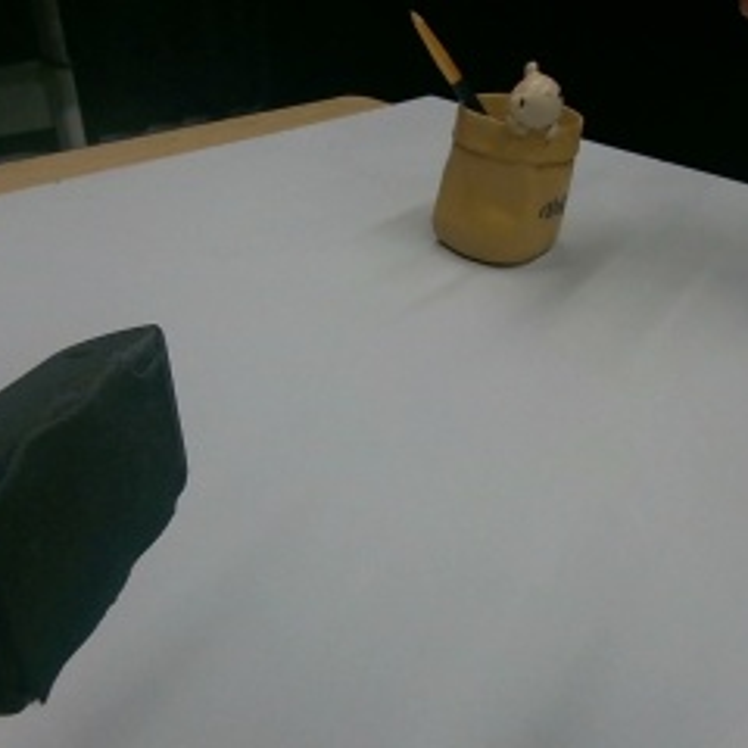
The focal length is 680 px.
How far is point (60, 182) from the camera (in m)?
0.410
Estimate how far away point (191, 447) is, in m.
0.240
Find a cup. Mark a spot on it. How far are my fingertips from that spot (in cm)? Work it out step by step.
Where the fingertips would meet: at (528, 386), depth ≈ 11.2 cm
Cup: at (503, 197), depth ≈ 36.9 cm
Forward = object depth − fingertip depth = 36.9 − 11.2 = 25.7 cm
Right of the fingertips ≈ 0.9 cm
Down from the fingertips ≈ -9.8 cm
Distance = √(forward² + right² + down²) = √(25.7² + 0.9² + (-9.8)²) = 27.5 cm
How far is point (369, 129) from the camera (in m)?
0.592
